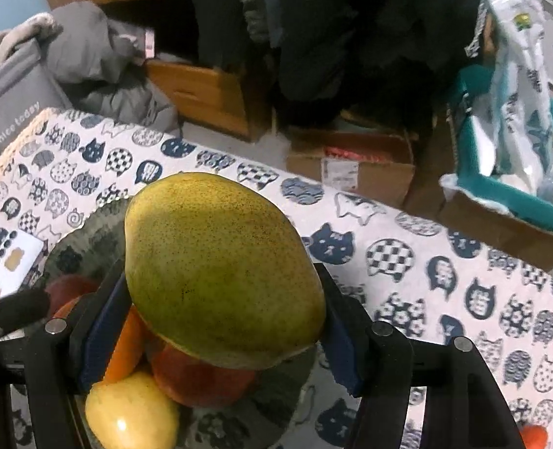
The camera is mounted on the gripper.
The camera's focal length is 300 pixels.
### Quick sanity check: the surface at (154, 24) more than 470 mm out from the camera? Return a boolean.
true

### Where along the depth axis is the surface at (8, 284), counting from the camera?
approx. 23.7 cm

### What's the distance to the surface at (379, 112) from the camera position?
approx. 67.1 cm

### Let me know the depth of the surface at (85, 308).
approx. 7.6 cm

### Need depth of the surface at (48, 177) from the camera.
approx. 31.0 cm

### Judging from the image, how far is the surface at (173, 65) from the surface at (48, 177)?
approx. 52.4 cm

